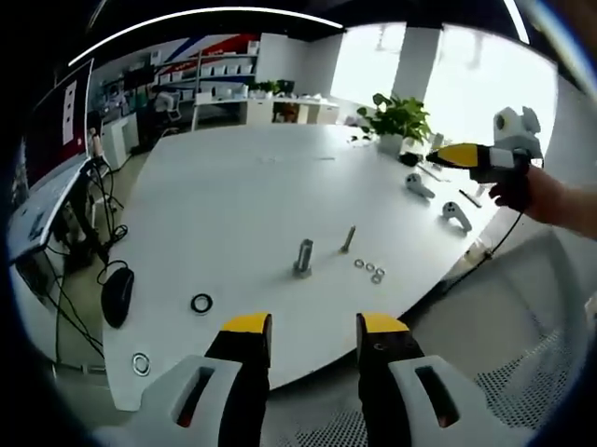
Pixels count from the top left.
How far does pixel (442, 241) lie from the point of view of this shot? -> 44.4 centimeters
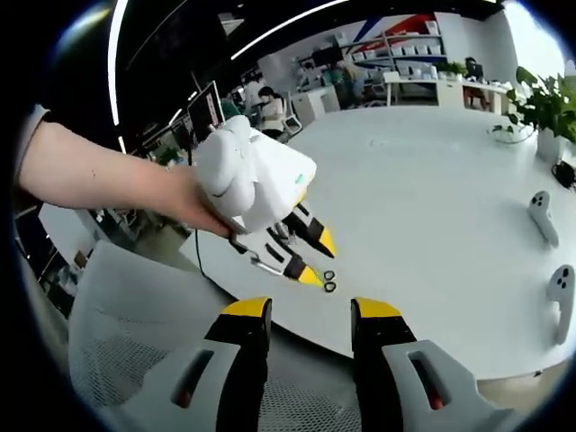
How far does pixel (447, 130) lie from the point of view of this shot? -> 49.0 centimeters
